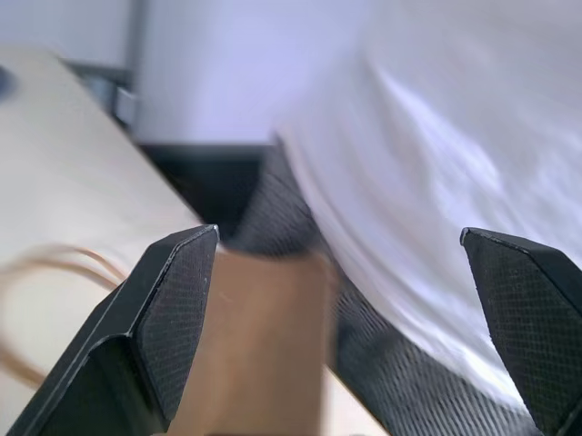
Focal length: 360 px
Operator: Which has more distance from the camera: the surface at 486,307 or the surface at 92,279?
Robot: the surface at 92,279
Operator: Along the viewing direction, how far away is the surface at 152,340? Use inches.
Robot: around 2.4 inches
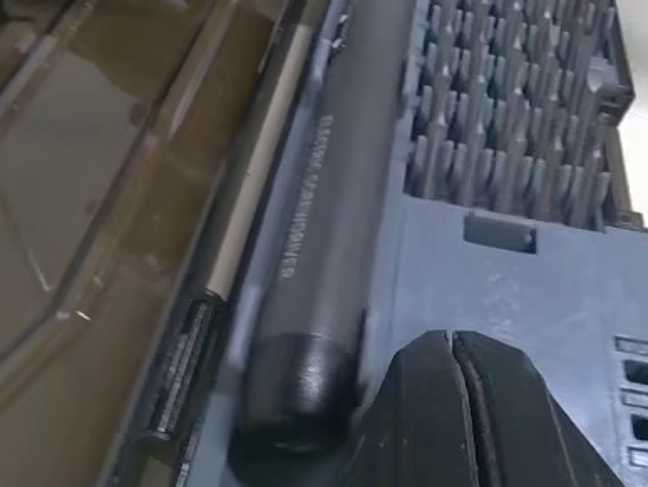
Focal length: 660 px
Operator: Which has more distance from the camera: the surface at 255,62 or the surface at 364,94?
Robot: the surface at 255,62
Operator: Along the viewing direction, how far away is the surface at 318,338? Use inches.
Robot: around 3.8 inches
